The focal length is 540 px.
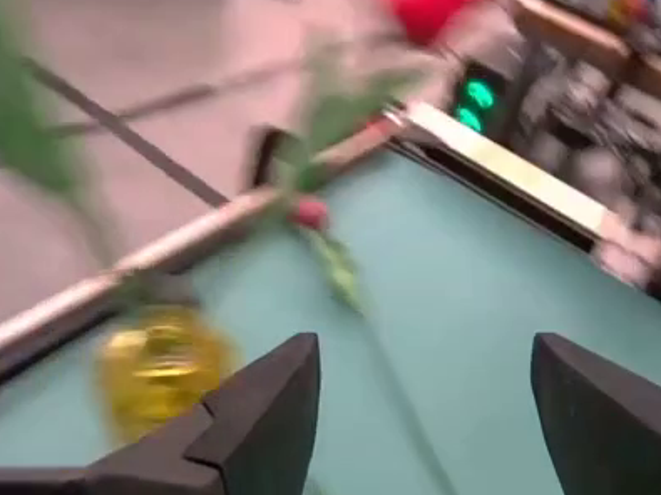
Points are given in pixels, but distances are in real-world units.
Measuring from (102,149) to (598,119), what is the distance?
2.116 m

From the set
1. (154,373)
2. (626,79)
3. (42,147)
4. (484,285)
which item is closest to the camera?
(42,147)

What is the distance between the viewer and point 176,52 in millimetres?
2660

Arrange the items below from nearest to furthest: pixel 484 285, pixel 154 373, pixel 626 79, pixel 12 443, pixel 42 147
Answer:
pixel 42 147
pixel 154 373
pixel 12 443
pixel 484 285
pixel 626 79

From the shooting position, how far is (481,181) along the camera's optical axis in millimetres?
681

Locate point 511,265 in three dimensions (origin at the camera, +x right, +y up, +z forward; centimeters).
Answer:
(19.6, -1.9, 57.0)

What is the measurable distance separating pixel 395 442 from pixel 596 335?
25.7 centimetres

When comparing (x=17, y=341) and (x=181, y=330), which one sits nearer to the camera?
(x=181, y=330)

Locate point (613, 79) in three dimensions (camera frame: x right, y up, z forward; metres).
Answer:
(0.785, 0.468, 1.444)

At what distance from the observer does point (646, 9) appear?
149.6cm

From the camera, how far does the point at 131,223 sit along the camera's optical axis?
68.50 inches

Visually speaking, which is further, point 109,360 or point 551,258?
point 551,258

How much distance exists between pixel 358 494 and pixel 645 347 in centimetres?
34.6

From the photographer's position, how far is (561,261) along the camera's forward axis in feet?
1.938

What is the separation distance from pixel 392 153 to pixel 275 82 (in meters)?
2.112

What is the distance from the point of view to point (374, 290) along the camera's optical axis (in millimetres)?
502

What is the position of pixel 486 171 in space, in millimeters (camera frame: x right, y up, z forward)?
(205, 100, 699)

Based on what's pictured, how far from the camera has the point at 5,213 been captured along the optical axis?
65.57 inches

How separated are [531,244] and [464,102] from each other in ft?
5.531

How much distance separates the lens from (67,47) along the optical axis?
2471mm

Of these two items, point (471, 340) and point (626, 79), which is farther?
point (626, 79)

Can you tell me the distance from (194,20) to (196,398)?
118.66 inches

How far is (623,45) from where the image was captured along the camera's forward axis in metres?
1.424
